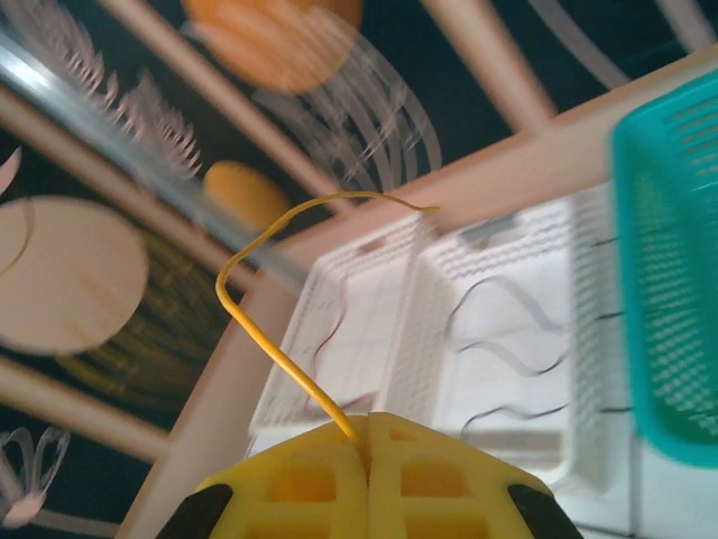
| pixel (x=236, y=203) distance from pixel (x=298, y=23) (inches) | 16.4 |
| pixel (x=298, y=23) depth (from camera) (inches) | 20.6 |
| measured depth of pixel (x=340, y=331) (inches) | 30.7 |
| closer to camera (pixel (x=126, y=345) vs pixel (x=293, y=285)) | pixel (x=126, y=345) |
